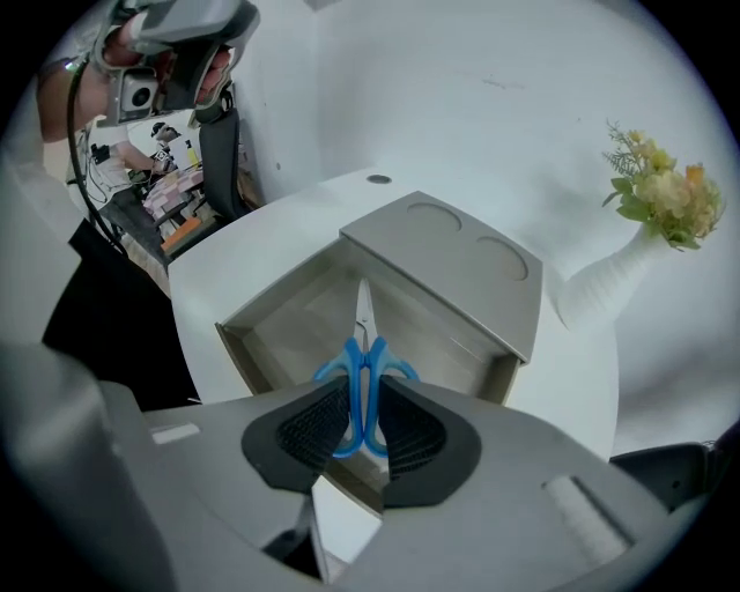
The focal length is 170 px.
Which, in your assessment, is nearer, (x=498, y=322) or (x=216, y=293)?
(x=498, y=322)

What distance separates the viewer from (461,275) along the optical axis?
0.177m

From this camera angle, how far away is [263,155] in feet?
1.725

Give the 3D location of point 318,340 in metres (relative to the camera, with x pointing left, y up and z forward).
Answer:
(0.056, -0.051, 0.183)

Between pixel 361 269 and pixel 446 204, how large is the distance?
0.610ft

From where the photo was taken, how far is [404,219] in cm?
22.6

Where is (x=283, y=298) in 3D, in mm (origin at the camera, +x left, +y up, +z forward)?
(104, -6, 200)

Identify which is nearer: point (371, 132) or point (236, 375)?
point (236, 375)

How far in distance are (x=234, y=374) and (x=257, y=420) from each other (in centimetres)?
15.2

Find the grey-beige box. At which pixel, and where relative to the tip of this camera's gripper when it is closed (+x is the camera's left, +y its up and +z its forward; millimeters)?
(278,306), offset (104, 37, 92)

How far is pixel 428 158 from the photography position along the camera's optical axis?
37.9 cm

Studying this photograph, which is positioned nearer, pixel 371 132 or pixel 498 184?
pixel 498 184

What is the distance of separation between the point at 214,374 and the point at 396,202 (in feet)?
1.091

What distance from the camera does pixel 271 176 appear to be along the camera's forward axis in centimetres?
58.8

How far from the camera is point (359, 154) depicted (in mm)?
499

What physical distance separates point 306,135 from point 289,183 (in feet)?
0.655

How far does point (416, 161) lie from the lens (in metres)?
0.404

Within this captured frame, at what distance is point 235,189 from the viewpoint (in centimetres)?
60.9
